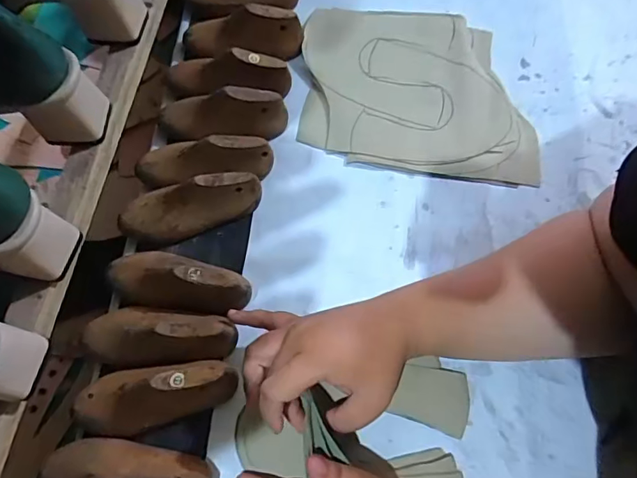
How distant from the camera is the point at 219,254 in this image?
465 millimetres

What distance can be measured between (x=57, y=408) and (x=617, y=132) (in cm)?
70.6

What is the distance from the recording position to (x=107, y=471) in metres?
0.36

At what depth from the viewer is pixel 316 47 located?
54.9cm

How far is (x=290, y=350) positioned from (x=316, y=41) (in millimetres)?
370

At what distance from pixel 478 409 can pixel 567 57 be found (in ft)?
1.39

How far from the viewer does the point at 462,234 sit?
1.577 ft

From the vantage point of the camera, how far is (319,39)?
55.2 centimetres

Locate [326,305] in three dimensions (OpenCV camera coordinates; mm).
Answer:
(7, 64, 454)

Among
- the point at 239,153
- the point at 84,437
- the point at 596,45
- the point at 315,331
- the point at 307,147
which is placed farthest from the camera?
the point at 596,45

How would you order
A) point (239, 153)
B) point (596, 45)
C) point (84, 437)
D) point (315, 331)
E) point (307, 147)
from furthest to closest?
point (596, 45), point (307, 147), point (239, 153), point (84, 437), point (315, 331)

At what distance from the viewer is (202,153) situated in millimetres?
458

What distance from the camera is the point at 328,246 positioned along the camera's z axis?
47.0 cm

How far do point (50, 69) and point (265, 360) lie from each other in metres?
0.26

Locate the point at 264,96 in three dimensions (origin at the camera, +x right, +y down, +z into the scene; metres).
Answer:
(-0.055, -0.145, 0.482)

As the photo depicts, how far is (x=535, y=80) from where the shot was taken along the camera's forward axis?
0.55 metres

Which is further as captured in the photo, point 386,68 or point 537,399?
point 386,68

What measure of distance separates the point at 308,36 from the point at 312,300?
0.31 m

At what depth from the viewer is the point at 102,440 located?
393 millimetres

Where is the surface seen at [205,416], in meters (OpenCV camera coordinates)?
(-0.098, 0.153, 0.409)

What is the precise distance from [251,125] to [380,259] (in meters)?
0.20

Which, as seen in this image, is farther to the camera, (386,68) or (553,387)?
(386,68)

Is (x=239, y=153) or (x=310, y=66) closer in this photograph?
(x=239, y=153)
